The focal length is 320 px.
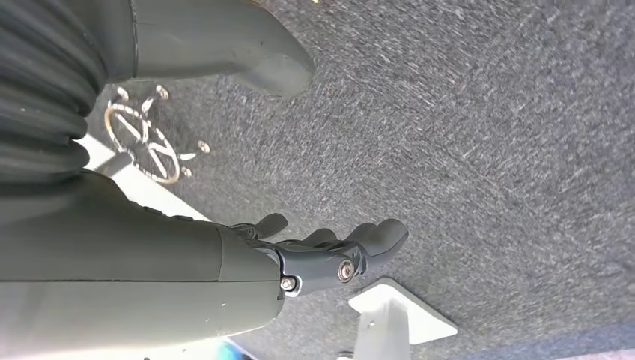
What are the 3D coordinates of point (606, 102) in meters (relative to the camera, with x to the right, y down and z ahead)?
(0.528, -0.150, 0.581)

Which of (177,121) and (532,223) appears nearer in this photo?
(532,223)

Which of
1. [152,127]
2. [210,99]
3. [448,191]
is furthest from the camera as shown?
[152,127]

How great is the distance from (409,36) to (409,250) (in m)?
0.665

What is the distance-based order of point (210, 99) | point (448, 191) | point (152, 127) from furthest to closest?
point (152, 127), point (210, 99), point (448, 191)

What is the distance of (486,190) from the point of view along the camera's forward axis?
0.797 metres

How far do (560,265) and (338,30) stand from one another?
819mm

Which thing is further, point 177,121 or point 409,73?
point 177,121

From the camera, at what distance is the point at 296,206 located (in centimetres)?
117.2

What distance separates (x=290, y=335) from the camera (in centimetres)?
199.1

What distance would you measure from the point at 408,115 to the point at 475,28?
0.225m

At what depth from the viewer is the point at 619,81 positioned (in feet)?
1.823

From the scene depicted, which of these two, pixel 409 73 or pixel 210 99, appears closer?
pixel 409 73

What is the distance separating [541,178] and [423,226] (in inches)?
13.28

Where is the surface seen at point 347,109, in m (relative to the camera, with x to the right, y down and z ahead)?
(0.079, -0.191, 0.825)

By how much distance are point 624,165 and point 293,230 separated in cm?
97.1

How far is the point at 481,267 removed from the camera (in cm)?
96.0

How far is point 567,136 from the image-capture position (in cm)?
64.3

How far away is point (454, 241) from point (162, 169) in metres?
1.103

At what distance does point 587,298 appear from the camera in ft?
2.818

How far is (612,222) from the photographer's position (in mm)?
710

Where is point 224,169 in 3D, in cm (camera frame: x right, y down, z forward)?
(-34.7, -5.9, 121.8)

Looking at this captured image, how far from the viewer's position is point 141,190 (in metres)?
1.458
